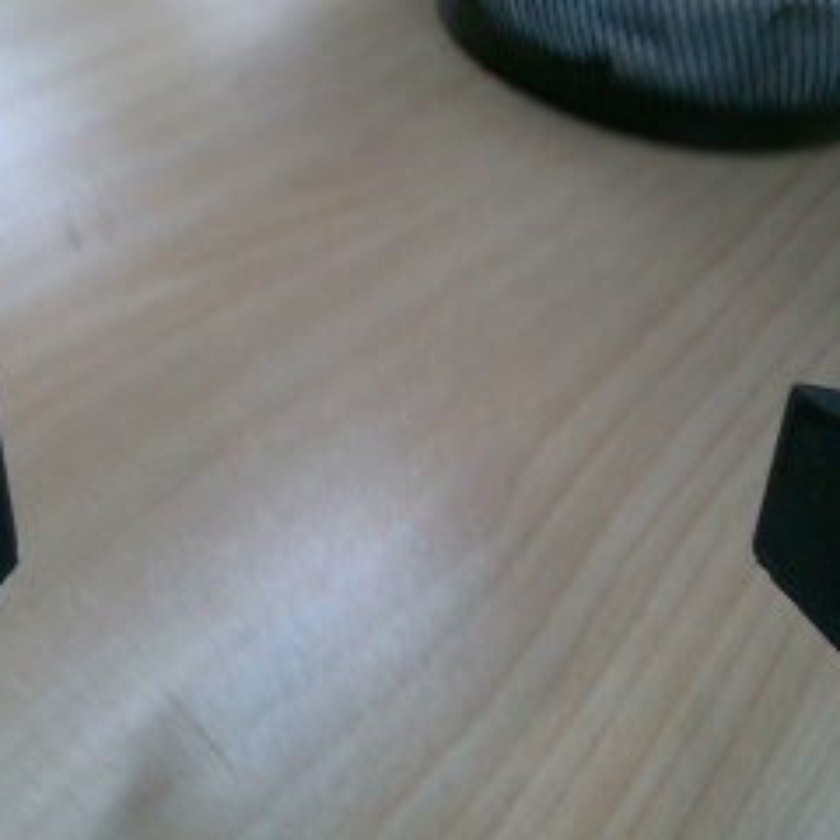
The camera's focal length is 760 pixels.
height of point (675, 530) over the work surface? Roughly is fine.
It's 0.00 m up.
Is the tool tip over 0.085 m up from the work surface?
No
